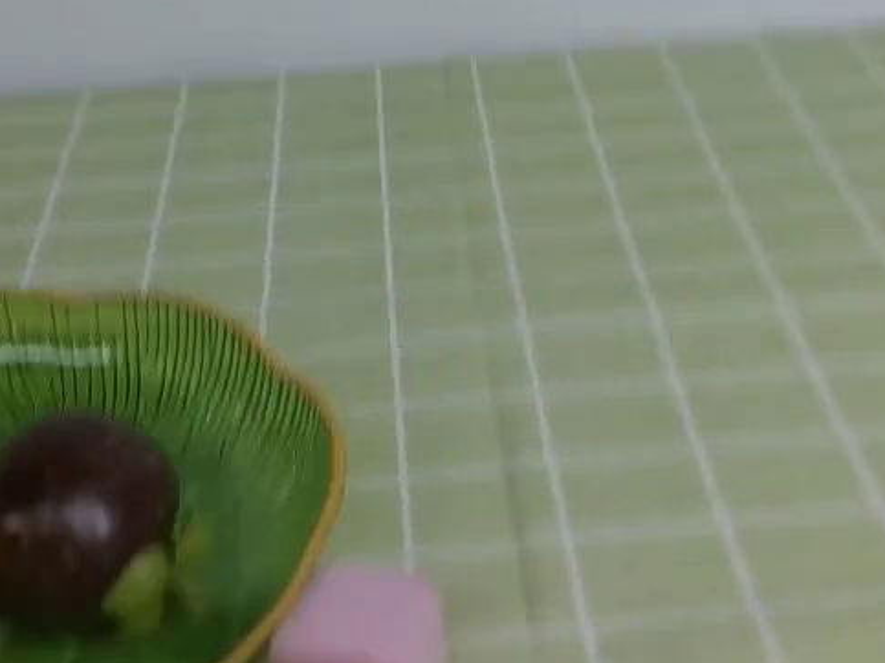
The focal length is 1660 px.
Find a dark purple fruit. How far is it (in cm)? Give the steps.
Location: (65, 526)
Edge pixels: (49, 633), (79, 415)
Apparent size = sqrt((79 - 49)^2 + (633 - 415)^2) = 220 px
Actual size: about 5.9 cm
Distance = focal length * actual size / apparent size = 1660 * 5.9 / 220 = 44.5 cm
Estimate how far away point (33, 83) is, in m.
0.85
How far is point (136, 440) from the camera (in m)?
0.47
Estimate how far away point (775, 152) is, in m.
0.76
